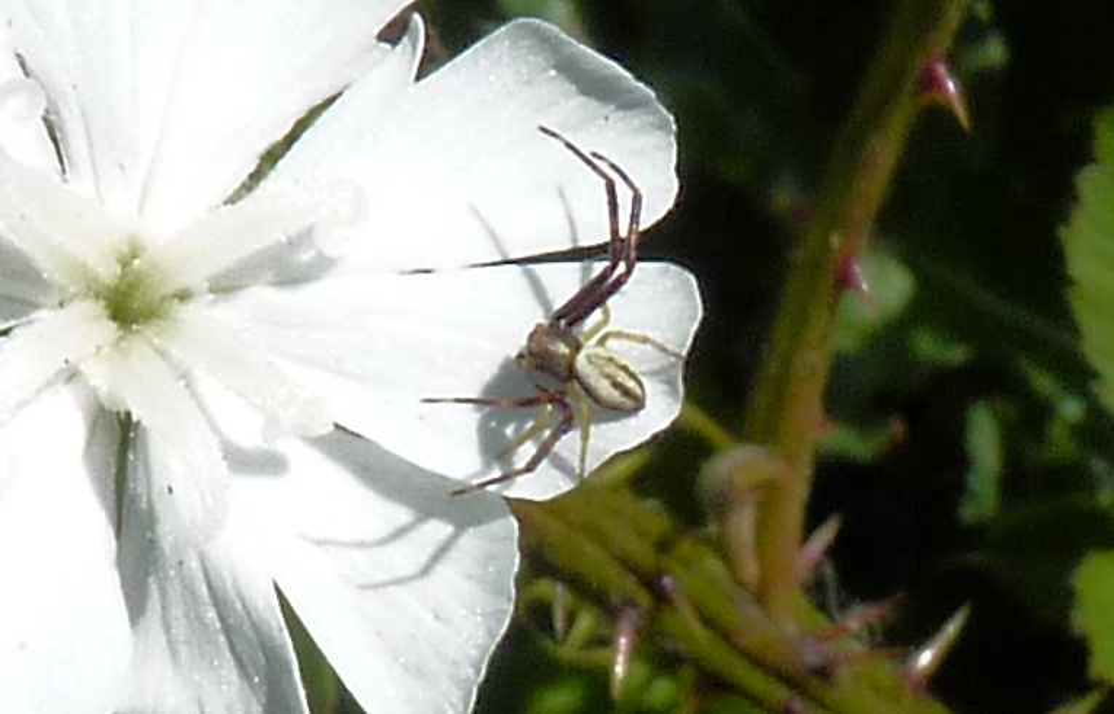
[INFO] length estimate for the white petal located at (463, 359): 0.012 m.
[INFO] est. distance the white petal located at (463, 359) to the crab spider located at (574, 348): 0.003 m.
